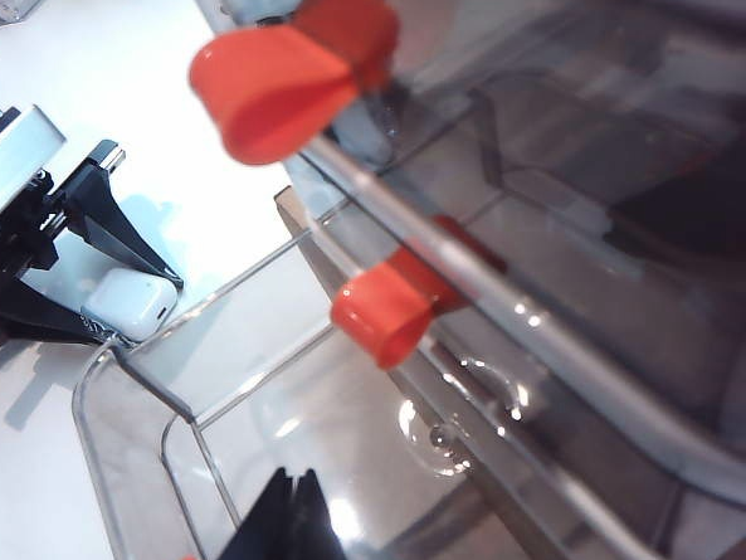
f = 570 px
The red handles lies to the gripper's right.
Distance from the claw tips to the case is estimated at 27.8 centimetres.
On the wrist cam picture, the red handles is away from where the fingers aim, vertically, by 2.6 centimetres up.
Along where the gripper points, the separation between its tips and the red handles is 1.8 centimetres.
